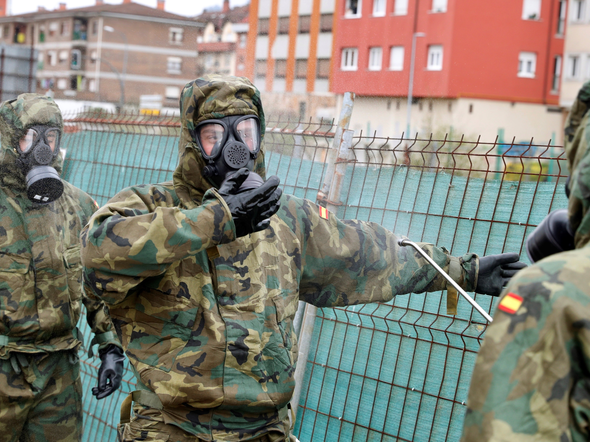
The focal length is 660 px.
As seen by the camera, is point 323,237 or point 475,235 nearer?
point 323,237

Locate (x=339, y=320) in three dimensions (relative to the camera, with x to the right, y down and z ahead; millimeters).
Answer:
(262, 590, 3885)

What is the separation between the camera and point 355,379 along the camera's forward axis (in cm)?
379

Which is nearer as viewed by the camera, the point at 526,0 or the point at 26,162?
the point at 26,162

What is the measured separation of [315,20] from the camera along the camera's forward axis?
142 ft

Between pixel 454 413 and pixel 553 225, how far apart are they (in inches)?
74.1

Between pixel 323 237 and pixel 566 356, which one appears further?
pixel 323 237

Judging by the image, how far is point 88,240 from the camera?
2.43m

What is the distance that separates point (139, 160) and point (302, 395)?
258cm

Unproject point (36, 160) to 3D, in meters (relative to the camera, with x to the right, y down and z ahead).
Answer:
(-1.56, -0.37, 3.94)

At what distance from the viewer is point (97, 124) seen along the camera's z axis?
233 inches

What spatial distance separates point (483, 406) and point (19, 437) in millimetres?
3279

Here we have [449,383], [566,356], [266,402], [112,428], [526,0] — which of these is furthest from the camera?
[526,0]

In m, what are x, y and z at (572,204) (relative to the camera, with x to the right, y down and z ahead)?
(0.67, -0.04, 1.60)

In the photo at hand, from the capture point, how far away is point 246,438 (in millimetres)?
2618

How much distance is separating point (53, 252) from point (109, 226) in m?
1.75

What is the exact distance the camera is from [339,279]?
304 centimetres

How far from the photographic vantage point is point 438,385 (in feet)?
11.4

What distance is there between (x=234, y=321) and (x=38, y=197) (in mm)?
1908

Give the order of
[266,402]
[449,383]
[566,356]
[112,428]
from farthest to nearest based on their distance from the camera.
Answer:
1. [112,428]
2. [449,383]
3. [266,402]
4. [566,356]

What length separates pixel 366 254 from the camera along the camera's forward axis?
9.90 ft

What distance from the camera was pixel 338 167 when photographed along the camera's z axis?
3868 mm

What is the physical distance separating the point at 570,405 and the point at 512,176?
250 centimetres
